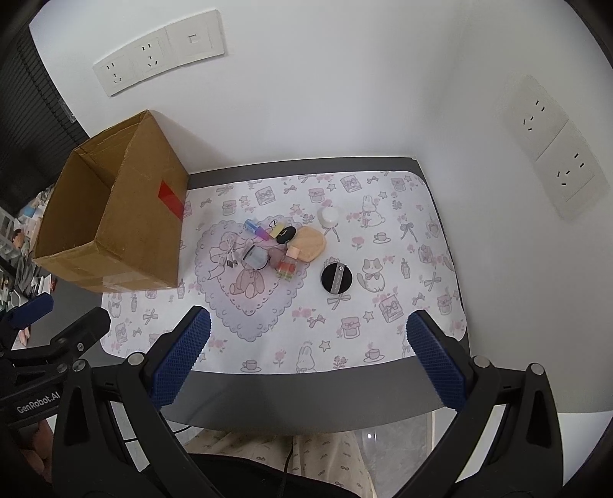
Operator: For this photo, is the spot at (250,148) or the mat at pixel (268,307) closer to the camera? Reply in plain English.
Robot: The mat at pixel (268,307), it seems.
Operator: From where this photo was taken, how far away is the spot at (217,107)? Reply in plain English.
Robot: I'd estimate 37.4 centimeters.
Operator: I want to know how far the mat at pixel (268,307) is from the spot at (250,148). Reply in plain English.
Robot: About 34.2 centimeters apart.
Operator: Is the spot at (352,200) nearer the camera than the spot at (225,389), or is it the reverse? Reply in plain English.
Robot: The spot at (225,389) is nearer.
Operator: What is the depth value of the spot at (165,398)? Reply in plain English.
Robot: Somewhere near 6.0 centimeters.
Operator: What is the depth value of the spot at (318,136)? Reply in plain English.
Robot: About 47.8 centimeters.
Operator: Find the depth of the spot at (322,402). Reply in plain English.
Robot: Looks like 32.9 centimeters.
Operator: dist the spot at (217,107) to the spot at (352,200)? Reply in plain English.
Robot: Around 33.4 centimeters.
